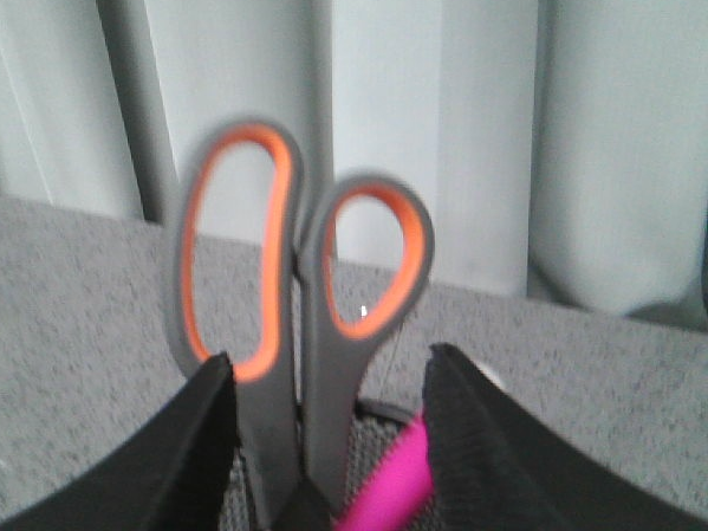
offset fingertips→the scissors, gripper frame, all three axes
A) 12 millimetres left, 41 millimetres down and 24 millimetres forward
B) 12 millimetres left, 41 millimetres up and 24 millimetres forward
A) 12 millimetres left, 41 millimetres down and 24 millimetres forward
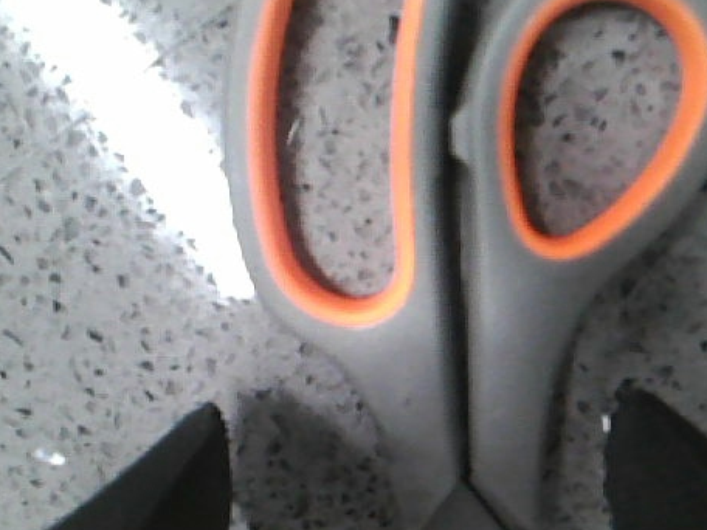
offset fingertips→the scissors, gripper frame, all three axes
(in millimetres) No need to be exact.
4 millimetres right, 12 millimetres up and 10 millimetres forward
